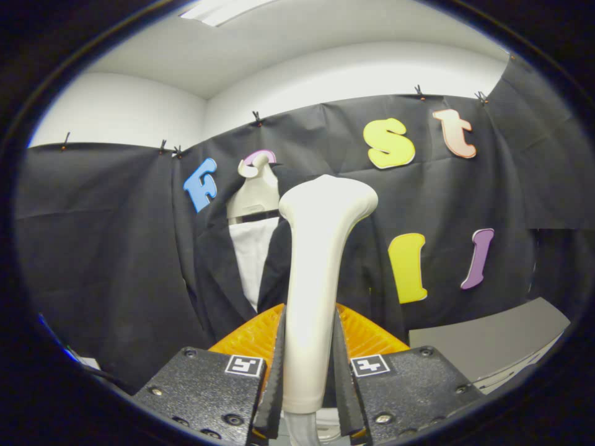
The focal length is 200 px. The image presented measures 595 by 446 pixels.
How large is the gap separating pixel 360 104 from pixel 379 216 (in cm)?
57.6

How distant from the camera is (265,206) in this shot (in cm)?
33.3

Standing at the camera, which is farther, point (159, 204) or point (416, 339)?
point (159, 204)

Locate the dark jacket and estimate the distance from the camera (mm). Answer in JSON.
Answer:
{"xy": [220, 260], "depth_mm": 356}

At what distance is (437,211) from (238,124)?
1533 mm

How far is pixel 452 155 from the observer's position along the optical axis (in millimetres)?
560

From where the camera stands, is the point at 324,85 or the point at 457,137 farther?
the point at 324,85

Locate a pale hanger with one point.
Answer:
[253, 186]

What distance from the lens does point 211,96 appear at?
5.338 ft

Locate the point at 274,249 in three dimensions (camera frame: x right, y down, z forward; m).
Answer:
(-0.036, 0.046, 0.302)

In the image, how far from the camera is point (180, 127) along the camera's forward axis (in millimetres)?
1387

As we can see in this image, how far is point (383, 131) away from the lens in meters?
0.667

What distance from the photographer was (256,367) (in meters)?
0.059

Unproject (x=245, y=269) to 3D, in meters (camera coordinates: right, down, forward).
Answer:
(-0.095, 0.094, 0.340)

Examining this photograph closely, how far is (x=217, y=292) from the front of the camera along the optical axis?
1.161 feet

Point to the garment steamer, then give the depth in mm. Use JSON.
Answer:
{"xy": [317, 279], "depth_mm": 121}

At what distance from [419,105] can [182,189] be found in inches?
52.59

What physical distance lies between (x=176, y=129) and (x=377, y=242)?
191.5 centimetres

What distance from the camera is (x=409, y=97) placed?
2.017 ft

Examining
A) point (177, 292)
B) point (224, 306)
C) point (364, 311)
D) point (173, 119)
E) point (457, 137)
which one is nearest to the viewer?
point (364, 311)
